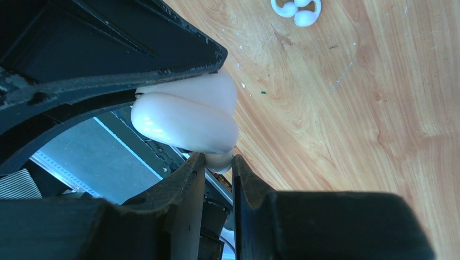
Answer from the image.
Distance from the fingertips to the small white earbud seen at (x=305, y=17): 14.1 cm.
